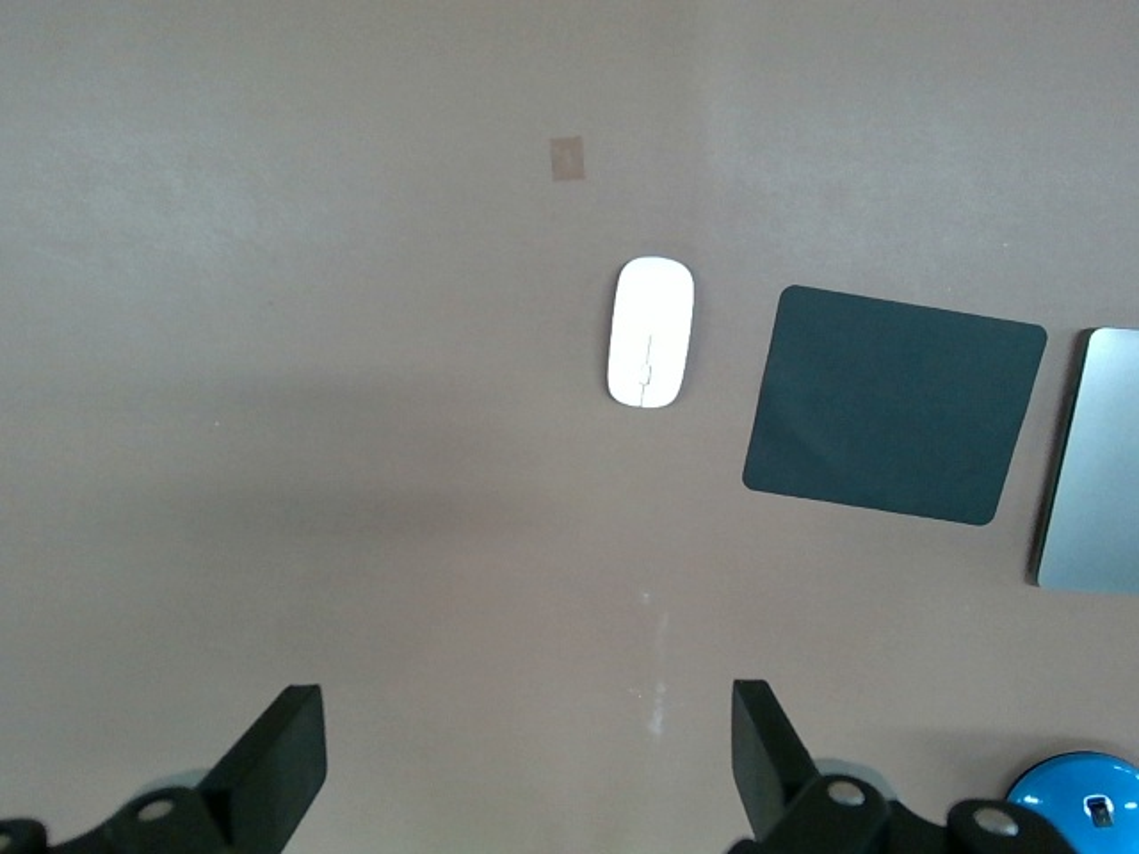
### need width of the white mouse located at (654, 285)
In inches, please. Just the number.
2.3

